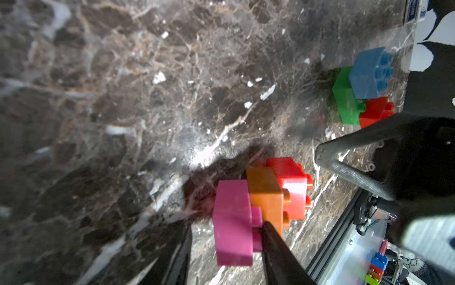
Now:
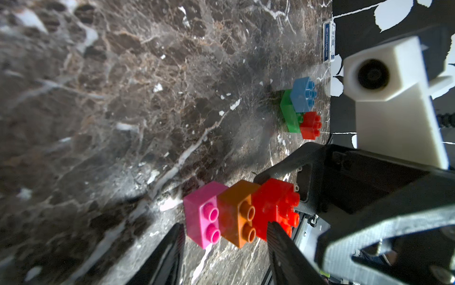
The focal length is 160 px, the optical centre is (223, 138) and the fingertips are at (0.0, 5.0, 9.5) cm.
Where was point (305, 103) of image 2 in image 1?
[371, 86]
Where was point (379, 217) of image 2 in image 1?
out of view
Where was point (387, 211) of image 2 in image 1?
out of view
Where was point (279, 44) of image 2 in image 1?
[339, 2]
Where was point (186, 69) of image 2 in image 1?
[198, 49]
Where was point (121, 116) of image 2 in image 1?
[111, 117]
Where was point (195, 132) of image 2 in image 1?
[212, 131]
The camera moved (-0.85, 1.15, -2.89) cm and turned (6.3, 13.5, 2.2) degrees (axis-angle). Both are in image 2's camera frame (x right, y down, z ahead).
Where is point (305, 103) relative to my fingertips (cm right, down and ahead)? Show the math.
Match in image 1: (371, 86)
Lens distortion: small
Corrected for the turn = (371, 86) rotated by (-6.3, -13.5, -2.2) degrees = (309, 107)
Parallax in x = 309 - 305 = 4 px, too small to triangulate
Depth ≈ 21.6 cm
Right of the camera ≈ 11.2 cm
Down from the camera ≈ -4.4 cm
Offset = (right, down, depth) - fingertips = (11.2, -4.4, 21.6) - (0.0, 5.0, 9.5) = (11.2, -9.4, 12.1) cm
Between the fingers? no
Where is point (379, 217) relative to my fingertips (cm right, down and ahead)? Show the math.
Match in image 1: out of view, so can't triangulate
Depth ≈ 7.5 cm
Right of the camera ≈ 7.4 cm
Down from the camera ≈ 3.5 cm
Offset = (right, down, depth) - fingertips = (7.4, 3.5, 7.5) - (0.0, 5.0, 9.5) = (7.4, -1.5, -2.0) cm
Between the fingers? no
